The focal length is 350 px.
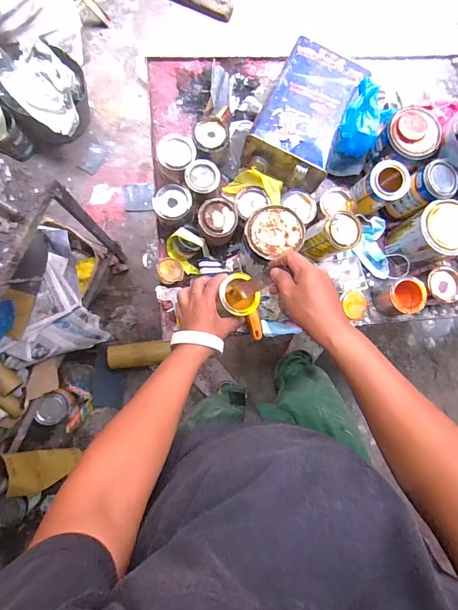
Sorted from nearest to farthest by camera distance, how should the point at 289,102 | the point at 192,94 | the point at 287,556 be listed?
1. the point at 287,556
2. the point at 289,102
3. the point at 192,94

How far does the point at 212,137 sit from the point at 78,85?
86.1 centimetres

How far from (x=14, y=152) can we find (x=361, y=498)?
1580 mm

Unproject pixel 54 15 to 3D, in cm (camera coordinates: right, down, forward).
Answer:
(-66.8, -111.0, 134.0)

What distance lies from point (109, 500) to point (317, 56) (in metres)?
0.81

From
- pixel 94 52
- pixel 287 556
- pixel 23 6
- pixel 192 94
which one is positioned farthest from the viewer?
pixel 94 52

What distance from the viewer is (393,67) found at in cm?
82.7

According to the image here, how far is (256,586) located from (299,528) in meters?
0.07

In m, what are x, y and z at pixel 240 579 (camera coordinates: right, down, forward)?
(0.008, 0.185, 0.244)

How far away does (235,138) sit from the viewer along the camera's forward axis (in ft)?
2.46

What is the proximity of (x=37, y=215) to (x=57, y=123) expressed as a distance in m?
0.76

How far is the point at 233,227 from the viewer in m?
0.67

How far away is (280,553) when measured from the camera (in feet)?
0.90

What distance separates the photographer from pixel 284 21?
1.70 metres

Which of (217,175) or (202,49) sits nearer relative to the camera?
(217,175)

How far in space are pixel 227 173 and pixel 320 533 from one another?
660 millimetres

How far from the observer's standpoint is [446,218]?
643mm

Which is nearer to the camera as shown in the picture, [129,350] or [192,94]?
[192,94]

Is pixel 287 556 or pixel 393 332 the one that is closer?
pixel 287 556

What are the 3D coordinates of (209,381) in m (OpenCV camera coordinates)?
(-0.071, 0.286, 1.338)

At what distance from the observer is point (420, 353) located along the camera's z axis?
148.3 cm

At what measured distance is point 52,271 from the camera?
110.7cm

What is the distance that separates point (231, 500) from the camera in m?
0.32
